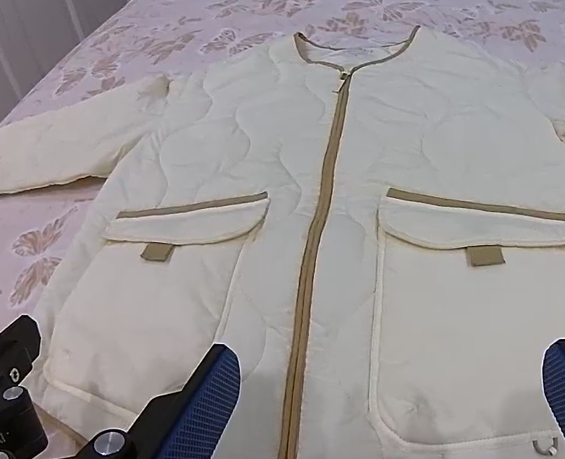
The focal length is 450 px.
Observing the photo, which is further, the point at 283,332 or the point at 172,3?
the point at 172,3

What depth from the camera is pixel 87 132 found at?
21.75 inches

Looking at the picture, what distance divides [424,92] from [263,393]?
0.367 m

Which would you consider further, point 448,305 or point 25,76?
point 25,76

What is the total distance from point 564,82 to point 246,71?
1.342ft

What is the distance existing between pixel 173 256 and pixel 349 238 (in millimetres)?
148

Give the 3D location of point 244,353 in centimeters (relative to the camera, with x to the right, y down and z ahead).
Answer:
(-2.9, 8.6, 30.9)

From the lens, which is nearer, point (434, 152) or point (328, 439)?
point (328, 439)

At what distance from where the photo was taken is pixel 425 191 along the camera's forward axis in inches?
14.74

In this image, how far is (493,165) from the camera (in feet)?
1.232

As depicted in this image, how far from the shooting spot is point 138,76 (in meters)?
0.698

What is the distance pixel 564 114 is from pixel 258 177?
323mm

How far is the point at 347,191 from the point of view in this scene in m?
0.396

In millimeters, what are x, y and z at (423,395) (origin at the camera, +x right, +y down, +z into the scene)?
(85, 105, 258)

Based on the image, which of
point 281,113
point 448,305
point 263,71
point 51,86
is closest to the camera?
point 448,305

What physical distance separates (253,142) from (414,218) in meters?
0.202

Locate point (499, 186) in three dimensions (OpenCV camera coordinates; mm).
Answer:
(188, -38, 359)

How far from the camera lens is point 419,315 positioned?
0.967ft

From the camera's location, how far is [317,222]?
374 millimetres

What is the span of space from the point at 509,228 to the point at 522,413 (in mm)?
153

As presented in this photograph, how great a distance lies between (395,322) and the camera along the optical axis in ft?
0.975

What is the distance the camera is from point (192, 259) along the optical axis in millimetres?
367

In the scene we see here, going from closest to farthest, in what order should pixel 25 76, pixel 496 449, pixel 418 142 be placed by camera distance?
pixel 496 449
pixel 418 142
pixel 25 76
